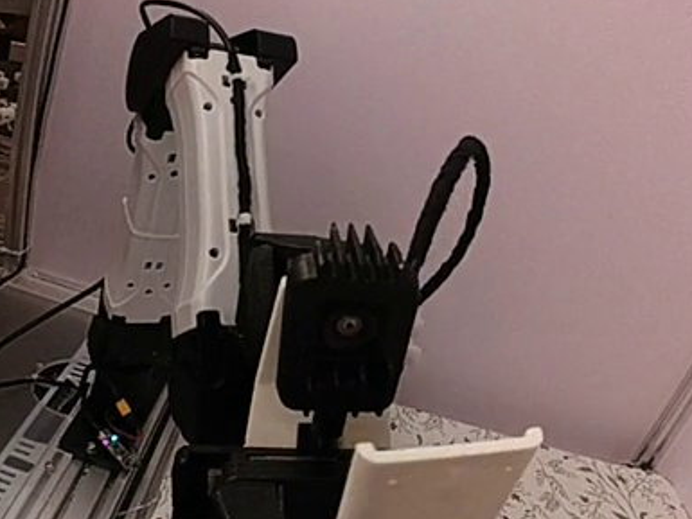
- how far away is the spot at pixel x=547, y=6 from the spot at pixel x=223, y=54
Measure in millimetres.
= 459
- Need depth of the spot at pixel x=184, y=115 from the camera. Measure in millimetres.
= 364
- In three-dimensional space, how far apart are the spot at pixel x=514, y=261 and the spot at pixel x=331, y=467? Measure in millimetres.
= 643
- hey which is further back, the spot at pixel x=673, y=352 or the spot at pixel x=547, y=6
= spot at pixel x=673, y=352
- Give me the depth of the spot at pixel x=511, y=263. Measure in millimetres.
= 788
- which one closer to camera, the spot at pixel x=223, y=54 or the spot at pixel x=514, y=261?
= spot at pixel x=223, y=54
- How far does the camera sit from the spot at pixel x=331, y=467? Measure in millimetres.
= 188
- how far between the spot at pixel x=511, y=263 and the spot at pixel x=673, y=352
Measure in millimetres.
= 310
